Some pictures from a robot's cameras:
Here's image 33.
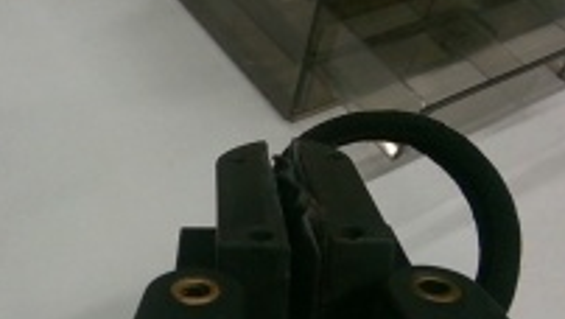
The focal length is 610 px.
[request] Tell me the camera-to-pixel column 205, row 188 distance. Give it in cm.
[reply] 27.4 cm
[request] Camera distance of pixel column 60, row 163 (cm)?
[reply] 26.9 cm
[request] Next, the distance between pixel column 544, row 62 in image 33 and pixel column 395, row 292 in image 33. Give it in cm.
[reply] 22.5 cm
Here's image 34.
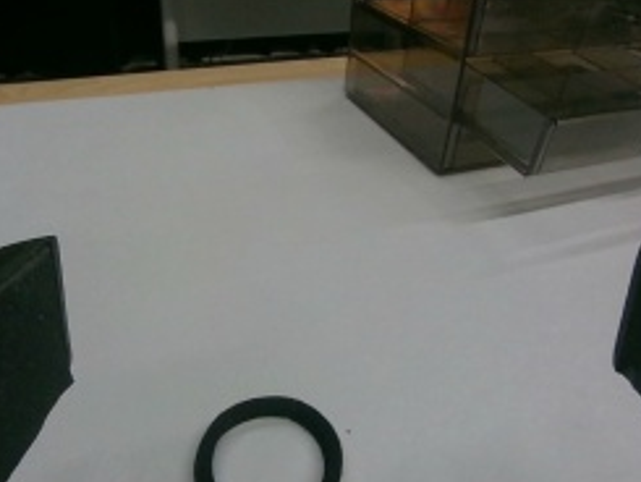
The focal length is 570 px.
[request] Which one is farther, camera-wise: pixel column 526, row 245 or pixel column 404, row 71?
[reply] pixel column 404, row 71
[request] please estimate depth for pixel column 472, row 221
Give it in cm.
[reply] 31.3 cm
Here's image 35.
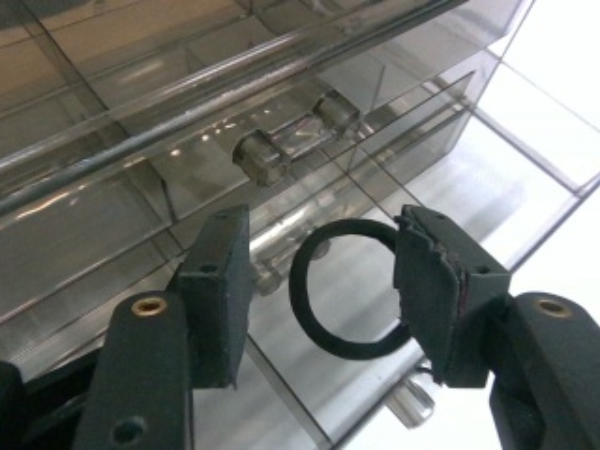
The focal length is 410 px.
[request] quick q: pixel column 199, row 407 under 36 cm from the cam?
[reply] yes
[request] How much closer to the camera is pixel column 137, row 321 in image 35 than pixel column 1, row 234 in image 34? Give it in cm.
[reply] 21.3 cm
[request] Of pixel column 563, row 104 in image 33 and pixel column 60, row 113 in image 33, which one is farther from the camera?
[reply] pixel column 563, row 104 in image 33
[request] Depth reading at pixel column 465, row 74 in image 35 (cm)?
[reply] 16.5 cm
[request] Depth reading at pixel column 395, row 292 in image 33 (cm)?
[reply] 7.6 cm
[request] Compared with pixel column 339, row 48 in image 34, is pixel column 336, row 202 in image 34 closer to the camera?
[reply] yes
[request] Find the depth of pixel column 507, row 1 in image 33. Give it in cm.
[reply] 35.3 cm
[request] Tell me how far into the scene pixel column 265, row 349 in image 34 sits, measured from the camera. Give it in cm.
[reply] 22.8 cm
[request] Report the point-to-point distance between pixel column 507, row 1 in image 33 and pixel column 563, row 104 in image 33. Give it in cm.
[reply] 6.6 cm
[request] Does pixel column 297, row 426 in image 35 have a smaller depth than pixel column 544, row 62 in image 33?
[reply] yes
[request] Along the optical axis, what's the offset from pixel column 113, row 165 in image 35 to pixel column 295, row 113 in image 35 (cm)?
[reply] 2.5 cm
